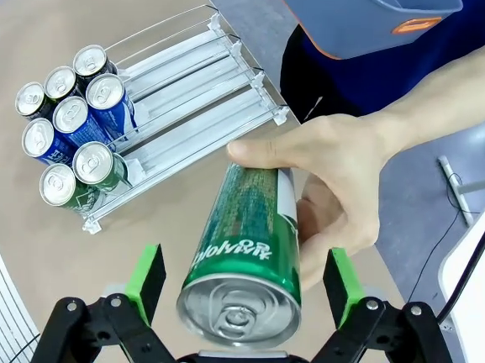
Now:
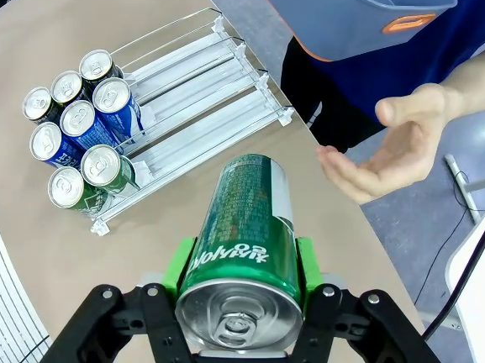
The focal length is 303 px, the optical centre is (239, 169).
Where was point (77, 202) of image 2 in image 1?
[69, 199]
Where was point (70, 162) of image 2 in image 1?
[62, 159]
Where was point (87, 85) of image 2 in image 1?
[81, 81]
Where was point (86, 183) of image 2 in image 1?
[78, 181]
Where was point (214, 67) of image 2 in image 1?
[210, 65]
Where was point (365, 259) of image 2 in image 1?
[358, 260]
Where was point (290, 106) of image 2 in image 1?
[285, 105]
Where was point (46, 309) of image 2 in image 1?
[37, 308]
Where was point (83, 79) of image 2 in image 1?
[77, 75]
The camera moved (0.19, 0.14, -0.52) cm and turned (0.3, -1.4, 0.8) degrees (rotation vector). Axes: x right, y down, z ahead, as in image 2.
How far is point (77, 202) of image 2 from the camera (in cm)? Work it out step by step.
Match in image 1: (69, 199)
Lens distortion: too large to triangulate
Depth ≈ 32.9 cm
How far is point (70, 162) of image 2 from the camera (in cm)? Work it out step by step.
Match in image 1: (62, 159)
Lens distortion: too large to triangulate
Depth ≈ 38.0 cm
